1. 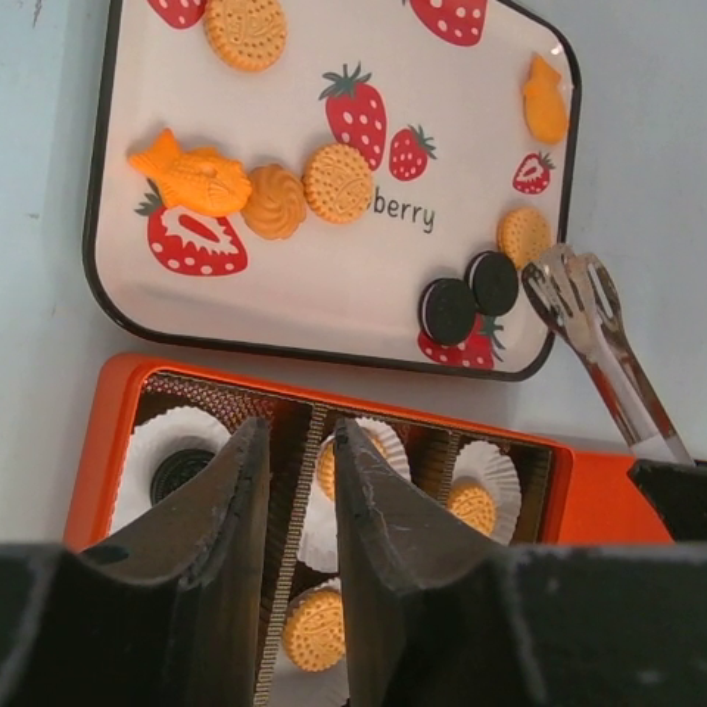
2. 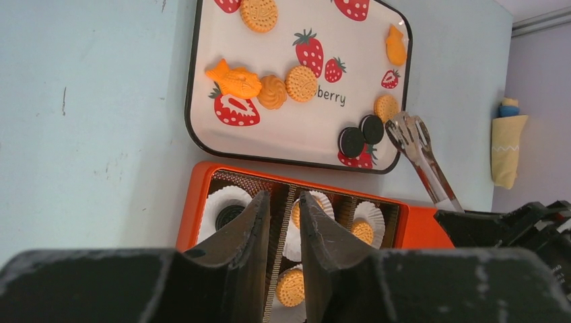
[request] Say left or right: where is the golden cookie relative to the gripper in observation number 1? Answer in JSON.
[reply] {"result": "right"}
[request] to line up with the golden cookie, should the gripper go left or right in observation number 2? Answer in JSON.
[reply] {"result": "right"}
